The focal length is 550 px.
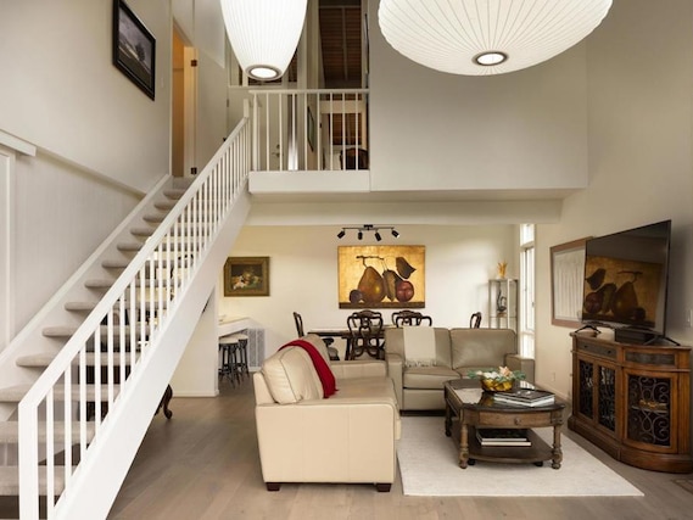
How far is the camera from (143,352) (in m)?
3.38

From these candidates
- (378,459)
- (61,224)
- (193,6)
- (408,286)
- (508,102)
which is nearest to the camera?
(378,459)

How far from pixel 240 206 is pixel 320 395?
2.43 m

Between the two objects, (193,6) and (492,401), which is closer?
(492,401)

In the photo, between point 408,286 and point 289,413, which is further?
point 408,286

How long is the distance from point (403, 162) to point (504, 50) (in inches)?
138

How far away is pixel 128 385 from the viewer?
125 inches

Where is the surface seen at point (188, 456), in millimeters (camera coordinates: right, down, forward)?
(-1307, 1620, 4605)

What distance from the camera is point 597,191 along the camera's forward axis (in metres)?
5.60

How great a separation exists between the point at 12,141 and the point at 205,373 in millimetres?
4178

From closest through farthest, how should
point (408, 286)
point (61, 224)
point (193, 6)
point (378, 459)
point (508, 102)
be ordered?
point (378, 459) → point (61, 224) → point (508, 102) → point (193, 6) → point (408, 286)

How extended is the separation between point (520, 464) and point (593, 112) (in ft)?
11.6

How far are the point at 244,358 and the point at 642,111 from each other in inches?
267

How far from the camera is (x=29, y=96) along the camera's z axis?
4.02 m

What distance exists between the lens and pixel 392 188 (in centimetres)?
589

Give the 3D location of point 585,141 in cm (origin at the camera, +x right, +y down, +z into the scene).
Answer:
(249, -123, 572)

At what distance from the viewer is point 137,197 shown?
6060mm

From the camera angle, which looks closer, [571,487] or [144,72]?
[571,487]

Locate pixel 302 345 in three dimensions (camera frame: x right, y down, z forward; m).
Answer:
(-0.37, 0.73, 4.75)

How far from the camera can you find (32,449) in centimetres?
226

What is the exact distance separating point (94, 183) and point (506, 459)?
4214 millimetres

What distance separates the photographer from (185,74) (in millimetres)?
7719

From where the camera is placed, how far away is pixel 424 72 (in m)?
5.79
